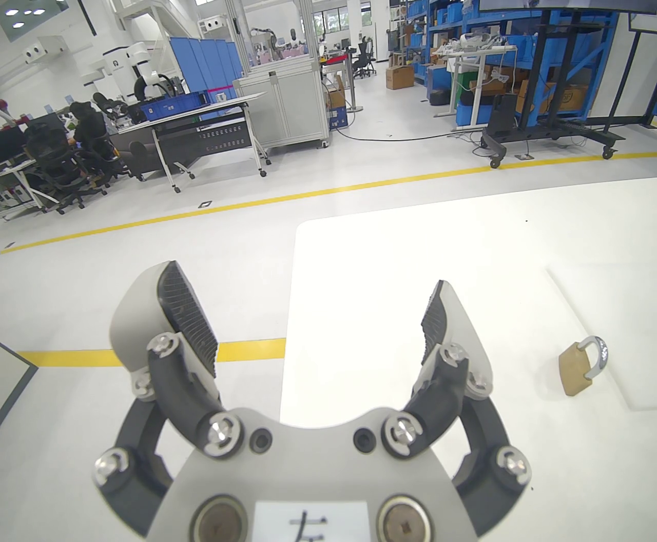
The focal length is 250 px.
Q1. Does the spot at pixel <495, 66> or the padlock at pixel <579, 368> sit farther from the camera?
(1) the padlock at pixel <579, 368>
(2) the spot at pixel <495, 66>
A1. (2)

Q2. From the camera's point of view, which is nearer: the spot at pixel <368, 326> or the spot at pixel <216, 408>?
(1) the spot at pixel <216, 408>
(2) the spot at pixel <368, 326>
A2. (1)

Q3. Along the viewing direction, how far away is the spot at pixel <347, 154>?
(1) 8.7 feet
(2) 4.3 feet
A3. (1)

Q4. Work out how far the spot at pixel <368, 326> is from the padlock at pixel <579, 368>.
(1) 0.7 feet
(2) 1.3 feet
A4. (1)

Q5. Camera-to-spot at pixel <308, 167> range?
(1) 8.4 feet
(2) 12.9 feet
A5. (1)

Q6. The spot at pixel <328, 137> is how far from the spot at pixel <236, 68>?
(1) 3.3 feet
(2) 5.4 feet
(3) 1.2 feet
(4) 2.0 feet
A6. (2)

Q7. How distant is the spot at pixel <347, 154> from the spot at pixel <216, 408>?
(1) 16.2 feet
(2) 5.7 feet
(3) 9.6 feet
(4) 27.5 feet
A7. (3)

